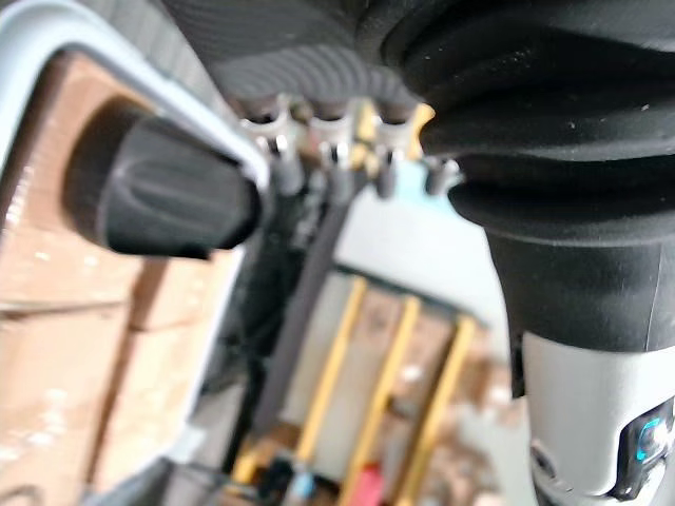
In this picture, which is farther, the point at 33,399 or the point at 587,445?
the point at 33,399

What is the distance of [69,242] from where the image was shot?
0.878 feet

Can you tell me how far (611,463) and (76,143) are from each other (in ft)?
1.134

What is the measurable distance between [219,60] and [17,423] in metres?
0.379

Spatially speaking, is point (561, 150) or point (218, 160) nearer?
point (561, 150)

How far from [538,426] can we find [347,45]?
9.7cm

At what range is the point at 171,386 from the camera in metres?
0.497

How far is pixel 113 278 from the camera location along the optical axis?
32.5 cm

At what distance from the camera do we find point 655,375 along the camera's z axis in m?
0.061

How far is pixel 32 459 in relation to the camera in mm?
303

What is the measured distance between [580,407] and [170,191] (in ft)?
1.202

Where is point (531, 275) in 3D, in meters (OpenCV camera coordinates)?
(0.038, 0.003, 0.066)

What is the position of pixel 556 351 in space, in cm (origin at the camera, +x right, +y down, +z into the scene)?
(4.5, 1.9, 7.0)

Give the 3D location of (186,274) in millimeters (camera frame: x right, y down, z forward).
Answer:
(-212, 16, 422)

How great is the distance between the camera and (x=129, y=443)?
442 mm

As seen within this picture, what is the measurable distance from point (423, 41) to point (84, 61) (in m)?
0.298

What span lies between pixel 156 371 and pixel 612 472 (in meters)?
0.507

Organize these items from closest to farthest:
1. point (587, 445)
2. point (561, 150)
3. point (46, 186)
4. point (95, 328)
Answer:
point (561, 150)
point (587, 445)
point (46, 186)
point (95, 328)

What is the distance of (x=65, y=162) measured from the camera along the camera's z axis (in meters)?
0.244

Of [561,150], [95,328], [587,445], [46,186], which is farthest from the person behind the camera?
[95,328]

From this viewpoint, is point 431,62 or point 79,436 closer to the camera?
point 431,62

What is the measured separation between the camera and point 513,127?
44mm

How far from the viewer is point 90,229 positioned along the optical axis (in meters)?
0.263
